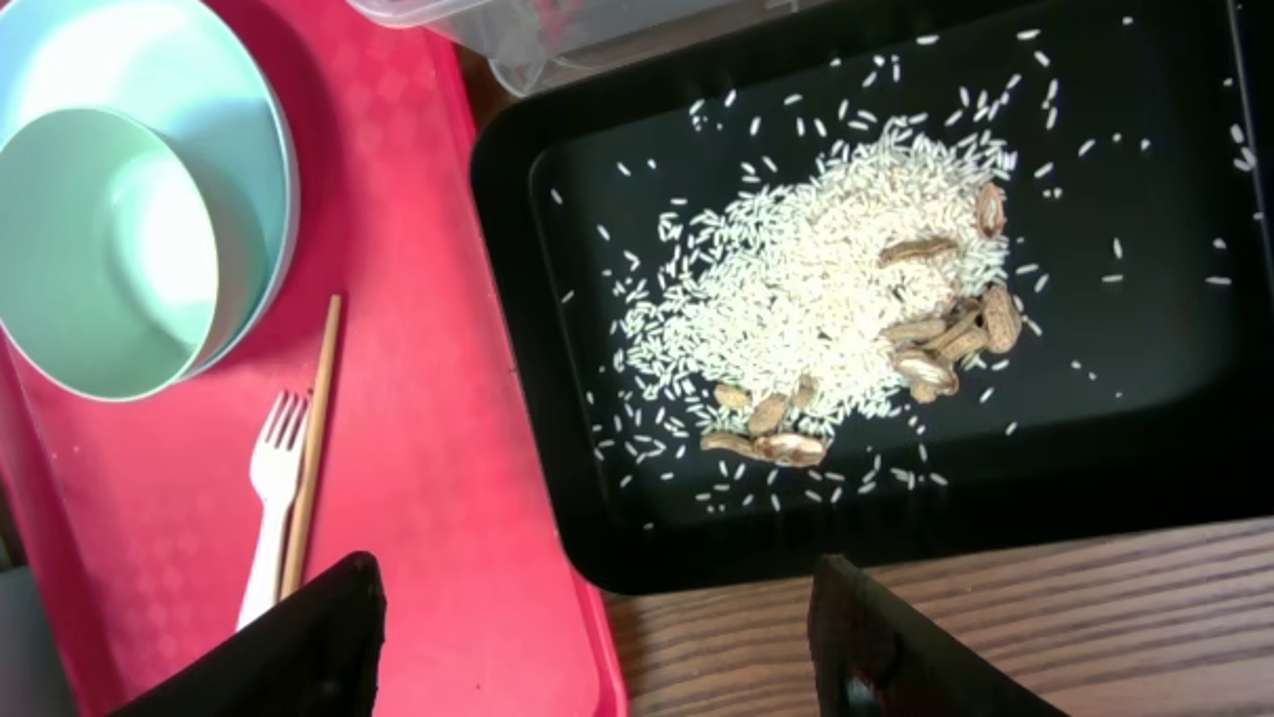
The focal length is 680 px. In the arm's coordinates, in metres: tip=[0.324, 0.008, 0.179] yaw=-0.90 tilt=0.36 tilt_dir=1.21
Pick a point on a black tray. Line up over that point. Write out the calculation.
Black tray: pixel (1136, 461)
Where the gripper would land: (685, 370)
Error right in the picture ≈ 0.164 m
Error up in the picture ≈ -0.027 m
Picture right, in the arm's axes = (cos(yaw), sin(yaw)) = (cos(-0.90), sin(-0.90)) = (0.622, -0.783)
Picture up, in the arm's axes = (-sin(yaw), cos(yaw)) = (0.783, 0.622)
Move = error right × picture right + error up × picture up = 0.164 × (0.622, -0.783) + (-0.027) × (0.783, 0.622) = (0.081, -0.145) m
Goal = tip + move = (0.324, 0.008) + (0.081, -0.145) = (0.405, -0.137) m
Length of the move = √(0.081² + (-0.145)²) = 0.166 m
Lined up before moving (within 0.02 m)? 0.166 ≥ 0.02, so no
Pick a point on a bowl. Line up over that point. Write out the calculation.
Bowl: pixel (122, 284)
Where the gripper would land: (685, 370)
Error right in the picture ≈ -0.268 m
Error up in the picture ≈ 0.030 m
Picture right, in the arm's axes = (cos(yaw), sin(yaw)) = (cos(-0.90), sin(-0.90)) = (0.622, -0.783)
Picture up, in the arm's axes = (-sin(yaw), cos(yaw)) = (0.783, 0.622)
Move = error right × picture right + error up × picture up = -0.268 × (0.622, -0.783) + 0.030 × (0.783, 0.622) = (-0.143, 0.229) m
Goal = tip + move = (0.324, 0.008) + (-0.143, 0.229) = (0.181, 0.237) m
Length of the move = √((-0.143)² + 0.229²) = 0.270 m
Lined up before moving (within 0.02 m)? 0.270 ≥ 0.02, so no
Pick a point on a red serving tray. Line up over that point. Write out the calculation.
Red serving tray: pixel (135, 507)
Where the gripper would land: (685, 370)
Error right in the picture ≈ -0.280 m
Error up in the picture ≈ -0.084 m
Picture right, in the arm's axes = (cos(yaw), sin(yaw)) = (cos(-0.90), sin(-0.90)) = (0.622, -0.783)
Picture up, in the arm's axes = (-sin(yaw), cos(yaw)) = (0.783, 0.622)
Move = error right × picture right + error up × picture up = -0.280 × (0.622, -0.783) + (-0.084) × (0.783, 0.622) = (-0.240, 0.167) m
Goal = tip + move = (0.324, 0.008) + (-0.240, 0.167) = (0.084, 0.175) m
Length of the move = √((-0.240)² + 0.167²) = 0.292 m
Lined up before moving (within 0.02 m)? 0.292 ≥ 0.02, so no
